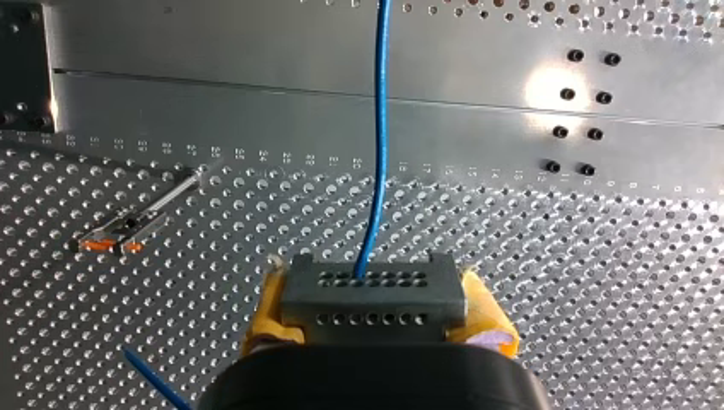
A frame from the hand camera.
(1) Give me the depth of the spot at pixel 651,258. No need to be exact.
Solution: It's 47 centimeters away.
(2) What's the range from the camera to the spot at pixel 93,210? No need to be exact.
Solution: Looks like 45 centimeters.
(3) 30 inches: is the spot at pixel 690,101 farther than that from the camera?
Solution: no
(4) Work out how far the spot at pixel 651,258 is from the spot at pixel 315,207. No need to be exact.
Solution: Approximately 31 centimeters.
